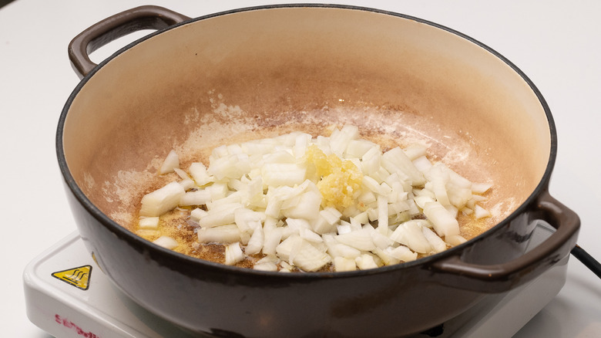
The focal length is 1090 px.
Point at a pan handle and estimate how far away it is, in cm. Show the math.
Location: (520, 264)
Endpoints: (451, 285), (579, 222)
Apparent size = √((579 - 451)² + (285 - 222)²) = 143 px
True size ≈ 6.9 cm
Distance = focal length × true size / apparent size = 1090 × 6.9 / 143 = 52.6 cm
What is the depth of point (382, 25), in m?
0.733
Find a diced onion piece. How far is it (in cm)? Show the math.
Location: (161, 200)
Endpoints: (139, 213), (182, 187)
Apparent size = √((182 - 139)² + (213 - 187)²) = 50 px
True size ≈ 3.1 cm
Distance = focal length × true size / apparent size = 1090 × 3.1 / 50 = 67.6 cm
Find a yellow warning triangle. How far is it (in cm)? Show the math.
Location: (75, 276)
Endpoints: (52, 275), (89, 277)
Apparent size = √((89 - 52)² + (277 - 275)²) = 37 px
True size ≈ 2.1 cm
Distance = focal length × true size / apparent size = 1090 × 2.1 / 37 = 61.9 cm
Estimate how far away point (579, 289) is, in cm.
67.7
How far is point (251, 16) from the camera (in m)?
0.733
